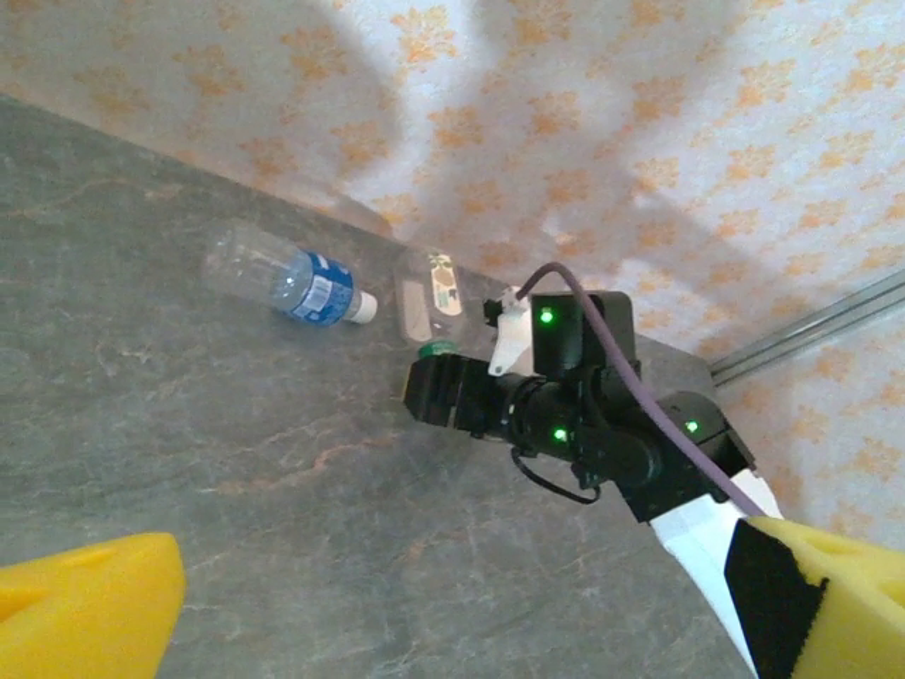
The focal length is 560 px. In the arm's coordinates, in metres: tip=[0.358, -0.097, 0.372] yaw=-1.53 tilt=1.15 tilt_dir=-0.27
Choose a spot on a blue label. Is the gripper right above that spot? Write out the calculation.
Blue label: at (325, 303)
Where the gripper would land: (127, 671)
Gap right in the picture ≈ 0.069 m
Gap up in the picture ≈ 0.280 m
Picture right, in the arm's axes = (cos(yaw), sin(yaw)) = (cos(-1.53), sin(-1.53)) = (0.041, -0.999)
Picture up, in the arm's axes = (-sin(yaw), cos(yaw)) = (0.999, 0.041)
Move = gap right × picture right + gap up × picture up = 0.069 × (0.041, -0.999) + 0.280 × (0.999, 0.041) = (0.283, -0.057) m
Goal = tip + move = (0.358, -0.097) + (0.283, -0.057) = (0.641, -0.154) m
Length of the move = √(0.283² + (-0.057)²) = 0.289 m
Lined up (within 0.02 m)? 0.289 ≥ 0.02, so no
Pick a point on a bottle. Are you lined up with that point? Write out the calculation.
Bottle: at (252, 265)
Where the gripper would land: (127, 671)
Gap right in the picture ≈ 0.000 m
Gap up in the picture ≈ 0.282 m
Picture right, in the arm's axes = (cos(yaw), sin(yaw)) = (cos(-1.53), sin(-1.53)) = (0.041, -0.999)
Picture up, in the arm's axes = (-sin(yaw), cos(yaw)) = (0.999, 0.041)
Move = gap right × picture right + gap up × picture up = 0.000 × (0.041, -0.999) + 0.282 × (0.999, 0.041) = (0.282, 0.012) m
Goal = tip + move = (0.358, -0.097) + (0.282, 0.012) = (0.640, -0.085) m
Length of the move = √(0.282² + 0.012²) = 0.282 m
Lined up (within 0.02 m)? 0.282 ≥ 0.02, so no
